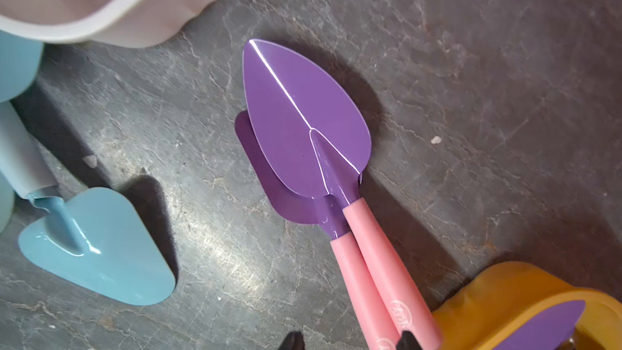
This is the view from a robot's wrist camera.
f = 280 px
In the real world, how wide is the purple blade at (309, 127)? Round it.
about 0.07 meters
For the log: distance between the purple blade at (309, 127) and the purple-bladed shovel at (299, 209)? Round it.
about 0.05 meters
